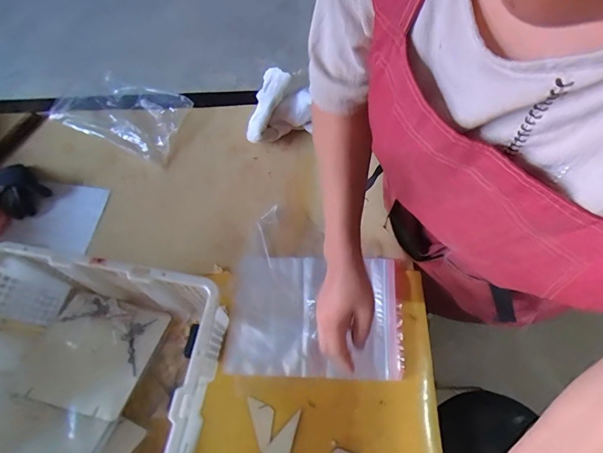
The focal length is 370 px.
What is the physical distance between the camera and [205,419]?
0.584m

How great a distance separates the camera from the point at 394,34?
0.268 meters

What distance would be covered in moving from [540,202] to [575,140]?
0.044 meters

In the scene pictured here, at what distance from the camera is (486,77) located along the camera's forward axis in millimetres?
224

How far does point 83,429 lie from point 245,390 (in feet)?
0.752

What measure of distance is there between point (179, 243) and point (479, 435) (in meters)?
0.728

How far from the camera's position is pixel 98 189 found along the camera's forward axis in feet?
2.455

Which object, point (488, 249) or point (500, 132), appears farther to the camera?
point (488, 249)

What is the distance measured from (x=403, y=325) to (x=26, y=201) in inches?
30.10

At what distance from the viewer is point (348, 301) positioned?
0.456 metres

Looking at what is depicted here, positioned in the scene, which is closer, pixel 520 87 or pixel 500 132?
pixel 520 87

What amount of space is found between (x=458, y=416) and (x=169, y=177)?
2.604ft

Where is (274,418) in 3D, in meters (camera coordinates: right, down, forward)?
(-0.042, 0.296, 0.576)

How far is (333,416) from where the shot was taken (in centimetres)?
57.7

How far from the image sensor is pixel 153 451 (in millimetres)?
573

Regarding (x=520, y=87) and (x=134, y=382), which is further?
(x=134, y=382)

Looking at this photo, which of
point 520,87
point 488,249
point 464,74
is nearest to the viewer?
point 520,87

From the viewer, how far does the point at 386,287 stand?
25.45 inches

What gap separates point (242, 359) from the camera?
619 millimetres

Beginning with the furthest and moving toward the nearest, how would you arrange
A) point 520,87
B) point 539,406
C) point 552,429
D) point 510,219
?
point 539,406 > point 552,429 > point 510,219 > point 520,87

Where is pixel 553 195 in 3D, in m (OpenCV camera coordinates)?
(0.154, -0.019, 0.228)

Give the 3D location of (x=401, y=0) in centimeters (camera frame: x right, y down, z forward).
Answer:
(6.7, -15.0, 24.9)

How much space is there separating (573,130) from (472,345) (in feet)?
3.767
